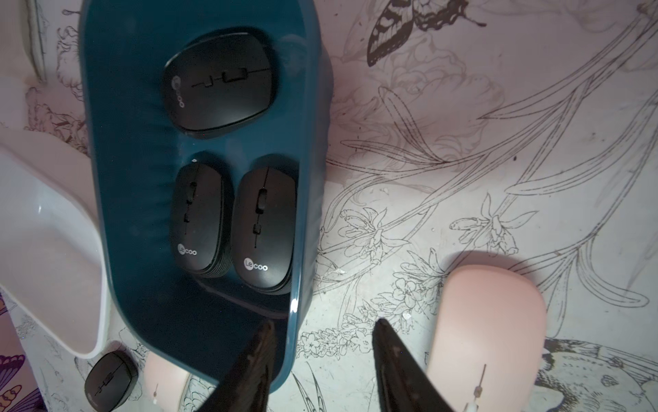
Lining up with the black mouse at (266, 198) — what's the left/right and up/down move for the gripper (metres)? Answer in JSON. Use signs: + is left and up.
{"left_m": 0.04, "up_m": 0.01}
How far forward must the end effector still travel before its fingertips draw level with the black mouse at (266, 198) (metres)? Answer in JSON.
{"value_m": 0.09}
